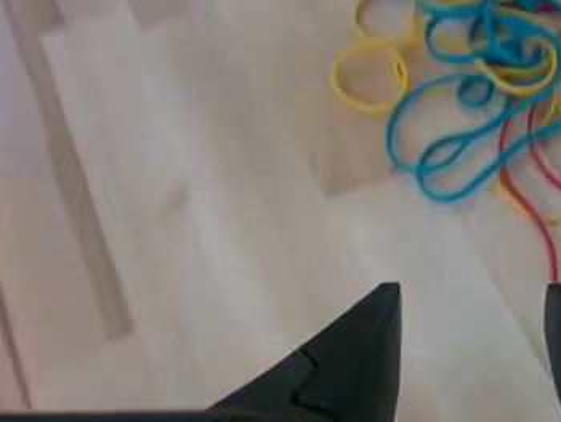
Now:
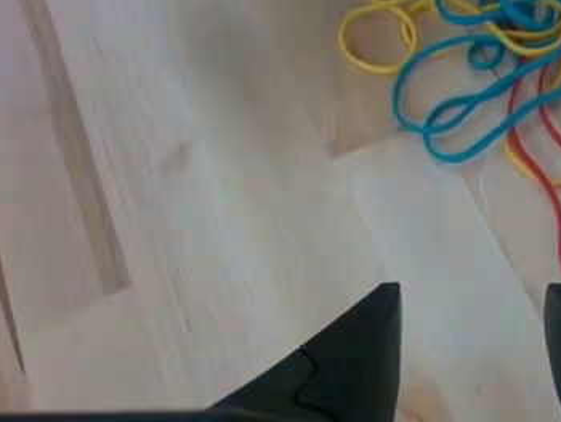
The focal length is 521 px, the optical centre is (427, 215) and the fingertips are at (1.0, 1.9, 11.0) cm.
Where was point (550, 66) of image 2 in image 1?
[539, 103]
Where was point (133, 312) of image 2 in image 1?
[139, 356]
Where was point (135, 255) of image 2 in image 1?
[137, 299]
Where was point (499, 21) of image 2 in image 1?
[487, 58]
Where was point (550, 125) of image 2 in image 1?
[540, 163]
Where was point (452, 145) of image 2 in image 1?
[445, 184]
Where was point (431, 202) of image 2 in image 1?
[426, 242]
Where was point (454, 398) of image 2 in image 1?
out of view
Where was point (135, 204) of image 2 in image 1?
[136, 248]
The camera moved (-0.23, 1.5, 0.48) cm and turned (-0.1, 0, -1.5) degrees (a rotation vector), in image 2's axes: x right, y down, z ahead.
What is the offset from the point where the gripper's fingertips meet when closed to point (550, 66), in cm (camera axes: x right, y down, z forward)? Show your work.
Match in image 1: (539, 103)
Lens distortion: small
Without the rotation = (539, 103) rotated by (0.1, 0, 1.5) degrees = (542, 105)
Shift in y = 105 - 66 = 39 px
Pixels from centre = 105 - 215 = -110 px
Depth = (focal length × move down - pixels from centre × move ahead) / shift = (521 × 1.5 - (-110) × 0.48) / 39 = (781.5 - (-52.8)) / 39 = 834.3 / 39 = 21.4 cm
Right of the camera = (x - centre x) × depth / focal length = (550 - 427) × 21.4 / 521 = 5.1 cm
Down from the camera = (y - centre y) × depth / focal length = (66 - 215) × 21.4 / 521 = -6.1 cm
Offset = (right, down, depth) - fingertips = (5.1, -6.1, 21.4) - (1.0, 1.9, 11.0) = (4.1, -8.0, 10.4) cm
Between the fingers? no
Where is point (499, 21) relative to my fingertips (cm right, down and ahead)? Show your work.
Match in image 1: (487, 58)
Lens distortion: small
Without the rotation = (487, 58) rotated by (0.1, 0, 1.5) degrees = (491, 59)
Shift in y = 59 - 21 = 38 px
Pixels from centre = 59 - 215 = -156 px
Depth = (focal length × move down - pixels from centre × move ahead) / shift = (521 × 1.5 - (-156) × 0.48) / 38 = (781.5 - (-74.88)) / 38 = 856.38 / 38 = 22.5 cm
Right of the camera = (x - centre x) × depth / focal length = (499 - 427) × 22.5 / 521 = 3.1 cm
Down from the camera = (y - centre y) × depth / focal length = (21 - 215) × 22.5 / 521 = -8.4 cm
Offset = (right, down, depth) - fingertips = (3.1, -8.4, 22.5) - (1.0, 1.9, 11.0) = (2.1, -10.3, 11.5) cm
Between the fingers? no
